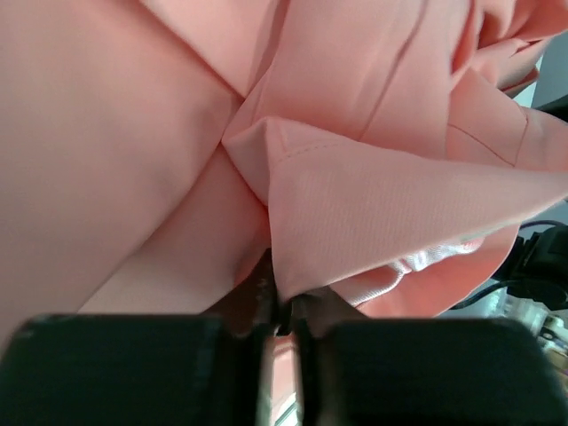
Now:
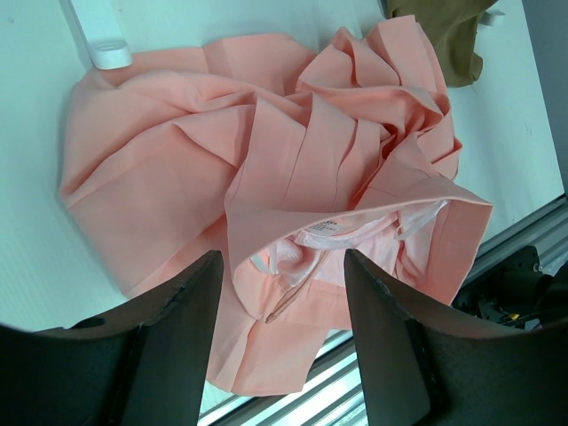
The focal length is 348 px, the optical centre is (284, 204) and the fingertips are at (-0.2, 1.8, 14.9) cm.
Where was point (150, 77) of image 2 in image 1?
out of view
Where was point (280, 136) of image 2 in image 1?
[370, 17]
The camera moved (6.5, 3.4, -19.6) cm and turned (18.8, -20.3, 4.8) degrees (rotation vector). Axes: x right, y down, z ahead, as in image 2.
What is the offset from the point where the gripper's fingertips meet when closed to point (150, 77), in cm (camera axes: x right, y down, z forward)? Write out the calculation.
In image 1: out of view, so can't triangulate
Depth by eye ≈ 28.2 cm
Right of the camera = (x − centre x) × depth / focal length = (150 − 284) × 28.2 / 348 = -10.9 cm
Down from the camera = (y − centre y) × depth / focal length = (77 − 204) × 28.2 / 348 = -10.3 cm
From the fingertips = (right, down, depth) − fingertips = (-10.9, -10.3, 28.2) − (-0.2, 1.8, 14.9) = (-10.7, -12.1, 13.3) cm
Between the fingers? no
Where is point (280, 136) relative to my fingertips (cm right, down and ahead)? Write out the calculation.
In image 1: (370, 17)
Lens distortion: small
Without the rotation = (370, 17) rotated by (-18.8, 20.3, -4.8) degrees = (487, 119)
Disparity in x = 487 − 280 = 207 px
Pixels from centre = 487 − 284 = 203 px
Depth = (focal length × move right − pixels from centre × move ahead) / disparity = (348 × 6.5 − 203 × (-19.6)) / 207 = (2262 − (-3978.8)) / 207 = 6240.8 / 207 = 30.1 cm
Right of the camera = (x − centre x) × depth / focal length = (280 − 284) × 30.1 / 348 = -0.3 cm
Down from the camera = (y − centre y) × depth / focal length = (136 − 204) × 30.1 / 348 = -5.9 cm
From the fingertips = (right, down, depth) − fingertips = (-0.3, -5.9, 30.1) − (-0.2, 1.8, 14.9) = (-0.1, -7.7, 15.2) cm
Between the fingers? no
